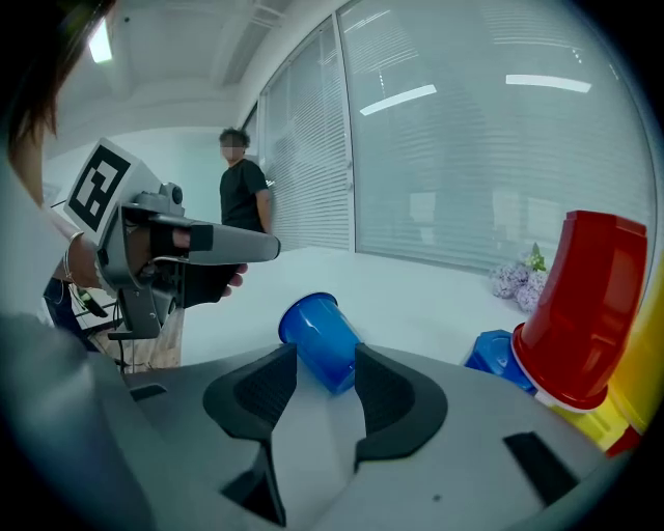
Question: I need the actual distance from the surface at (203, 195) to the surface at (244, 167), not the on-screen one.
[A] 1.11 m
[B] 0.61 m
Answer: [A]

Question: I need the actual distance from the surface at (409, 134) to the surface at (300, 222), not the on-screen one.
[A] 0.41 m
[B] 0.23 m
[C] 1.28 m
[D] 0.72 m
Answer: [D]

Question: I need the actual distance from the surface at (436, 159) to the surface at (384, 155), not the on-screen one.
[A] 0.11 m
[B] 0.18 m
Answer: [B]

Question: Find the depth of the surface at (384, 155).
[A] 0.48 m
[B] 0.91 m
[C] 0.25 m
Answer: [A]

Question: what depth is the surface at (409, 134) at
[A] 0.60 m
[B] 0.39 m
[C] 0.94 m
Answer: [B]

Question: What's the distance from my viewpoint to the surface at (204, 351)?
[A] 0.16 m
[B] 0.33 m
[C] 0.23 m
Answer: [A]

Question: Need the closer of the surface at (244, 167) and the surface at (436, 159) to the camera.
[A] the surface at (244, 167)
[B] the surface at (436, 159)
Answer: [B]

